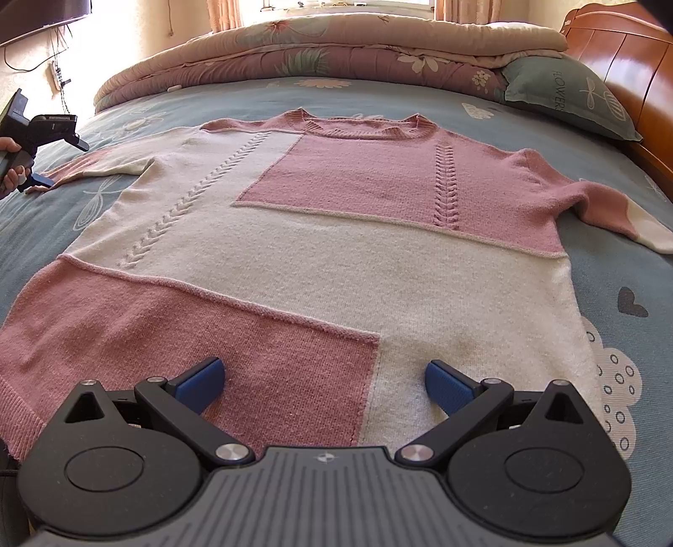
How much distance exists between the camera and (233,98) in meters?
0.596

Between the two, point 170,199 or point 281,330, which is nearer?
point 281,330

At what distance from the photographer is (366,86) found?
26.25 inches

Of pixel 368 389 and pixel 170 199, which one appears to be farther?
pixel 170 199

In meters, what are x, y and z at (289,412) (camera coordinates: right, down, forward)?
(-0.017, 0.057, 0.135)

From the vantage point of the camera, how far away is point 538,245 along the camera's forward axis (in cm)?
21.0

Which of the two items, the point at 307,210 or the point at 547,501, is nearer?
the point at 547,501

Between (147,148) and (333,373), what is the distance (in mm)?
441

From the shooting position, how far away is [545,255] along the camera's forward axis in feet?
0.647

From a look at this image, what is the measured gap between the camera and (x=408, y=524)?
3.6cm

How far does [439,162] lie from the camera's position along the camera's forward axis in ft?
1.014

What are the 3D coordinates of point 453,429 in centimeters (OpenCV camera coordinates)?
(2.8, 3.1, 6.1)

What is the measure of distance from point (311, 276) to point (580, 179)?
452 millimetres

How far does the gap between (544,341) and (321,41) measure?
974 millimetres

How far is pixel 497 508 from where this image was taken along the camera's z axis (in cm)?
3.5

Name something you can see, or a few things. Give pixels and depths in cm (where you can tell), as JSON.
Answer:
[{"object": "pink-and-cream sweater", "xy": [337, 244], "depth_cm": 21.3}, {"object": "bed", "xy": [631, 269]}]

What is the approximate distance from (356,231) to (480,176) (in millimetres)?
172

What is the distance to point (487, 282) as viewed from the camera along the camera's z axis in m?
0.186
